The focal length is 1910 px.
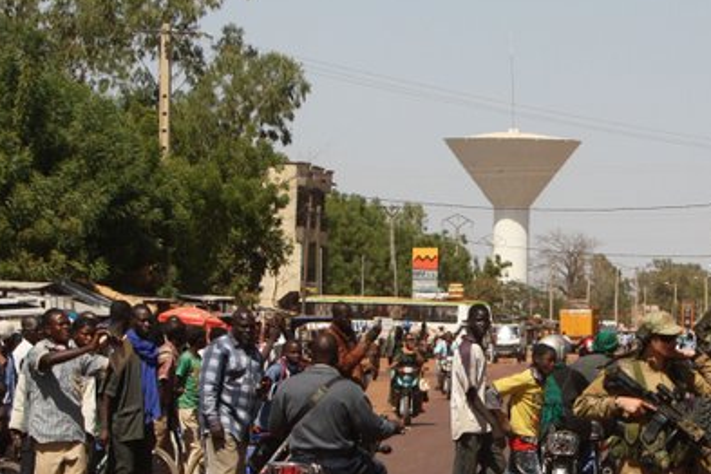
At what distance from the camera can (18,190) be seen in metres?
37.9

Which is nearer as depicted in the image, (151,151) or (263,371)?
(263,371)

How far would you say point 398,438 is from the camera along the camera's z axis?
1243 inches

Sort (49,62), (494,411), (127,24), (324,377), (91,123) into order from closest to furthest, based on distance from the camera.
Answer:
(324,377) < (494,411) < (91,123) < (49,62) < (127,24)

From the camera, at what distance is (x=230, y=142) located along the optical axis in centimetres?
6403

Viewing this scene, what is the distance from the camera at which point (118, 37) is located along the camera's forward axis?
66876mm

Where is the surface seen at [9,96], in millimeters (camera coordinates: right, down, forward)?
(-7254, -2941, 40678)

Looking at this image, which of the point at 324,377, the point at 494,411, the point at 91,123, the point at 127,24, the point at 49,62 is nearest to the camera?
the point at 324,377

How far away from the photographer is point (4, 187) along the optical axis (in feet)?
124

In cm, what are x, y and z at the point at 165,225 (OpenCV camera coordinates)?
(-465, -28, 4712)

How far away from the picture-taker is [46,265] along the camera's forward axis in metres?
38.5

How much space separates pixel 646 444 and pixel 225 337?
6439mm

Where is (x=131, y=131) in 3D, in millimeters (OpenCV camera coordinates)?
(-5336, -2516, 45911)

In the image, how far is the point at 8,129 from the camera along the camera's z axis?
1571 inches

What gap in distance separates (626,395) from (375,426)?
7.43 feet

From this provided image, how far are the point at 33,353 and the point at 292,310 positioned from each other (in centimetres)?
1300

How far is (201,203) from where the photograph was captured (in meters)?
54.5

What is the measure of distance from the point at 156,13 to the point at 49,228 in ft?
93.2

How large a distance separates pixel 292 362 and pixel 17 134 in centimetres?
2172

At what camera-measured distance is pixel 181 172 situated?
5019 centimetres

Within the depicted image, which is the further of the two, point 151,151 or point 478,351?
point 151,151

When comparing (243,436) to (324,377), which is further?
(243,436)

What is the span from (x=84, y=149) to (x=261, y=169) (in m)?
21.2
